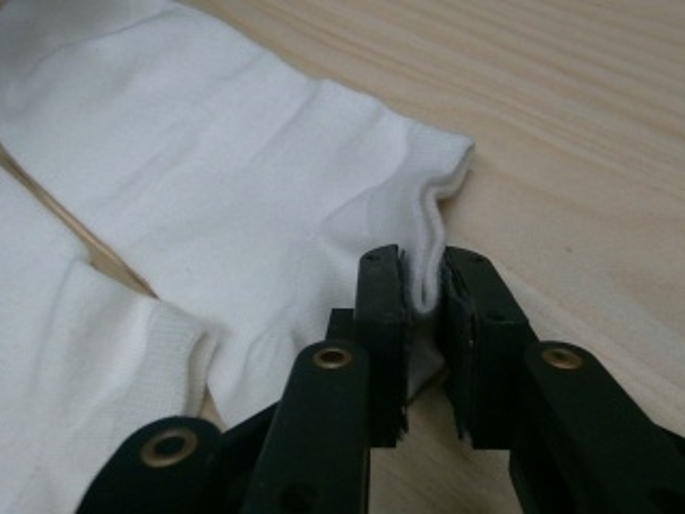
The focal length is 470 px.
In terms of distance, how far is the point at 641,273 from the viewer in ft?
0.356

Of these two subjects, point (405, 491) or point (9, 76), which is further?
point (9, 76)

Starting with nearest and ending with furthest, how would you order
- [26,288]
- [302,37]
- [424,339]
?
[424,339], [26,288], [302,37]

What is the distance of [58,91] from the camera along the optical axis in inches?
6.54

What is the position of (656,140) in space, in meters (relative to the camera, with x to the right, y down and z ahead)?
(0.089, -0.033, 0.125)

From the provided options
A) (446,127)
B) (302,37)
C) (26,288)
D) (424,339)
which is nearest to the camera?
(424,339)

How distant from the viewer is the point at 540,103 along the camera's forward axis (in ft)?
0.447

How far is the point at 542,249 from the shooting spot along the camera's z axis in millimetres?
115

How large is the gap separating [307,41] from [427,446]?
0.136 meters

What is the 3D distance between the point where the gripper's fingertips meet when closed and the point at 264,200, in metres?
0.043

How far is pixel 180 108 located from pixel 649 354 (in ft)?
0.478

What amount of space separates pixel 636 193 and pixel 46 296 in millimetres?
148

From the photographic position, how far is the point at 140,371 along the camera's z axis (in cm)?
9.6

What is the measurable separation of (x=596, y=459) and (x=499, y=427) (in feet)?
0.081

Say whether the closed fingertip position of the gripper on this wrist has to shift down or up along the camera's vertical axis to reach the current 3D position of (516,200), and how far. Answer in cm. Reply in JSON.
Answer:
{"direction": "up", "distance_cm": 2.2}

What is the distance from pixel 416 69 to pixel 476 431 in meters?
0.117

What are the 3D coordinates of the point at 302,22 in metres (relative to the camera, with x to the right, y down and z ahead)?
(-0.014, -0.084, 0.168)

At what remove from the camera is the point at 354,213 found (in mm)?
110

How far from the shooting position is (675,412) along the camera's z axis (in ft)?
0.307

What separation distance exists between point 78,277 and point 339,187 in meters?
0.063

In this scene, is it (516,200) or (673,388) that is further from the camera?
(516,200)

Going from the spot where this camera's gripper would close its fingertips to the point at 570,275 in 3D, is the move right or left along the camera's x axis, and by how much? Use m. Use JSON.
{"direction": "right", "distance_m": 0.039}

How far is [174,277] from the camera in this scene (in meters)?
0.108

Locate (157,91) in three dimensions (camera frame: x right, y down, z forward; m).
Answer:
(-0.060, -0.054, 0.157)

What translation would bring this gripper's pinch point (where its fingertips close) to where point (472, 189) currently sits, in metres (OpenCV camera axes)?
(0.017, -0.025, 0.012)

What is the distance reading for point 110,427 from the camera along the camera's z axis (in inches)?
3.61
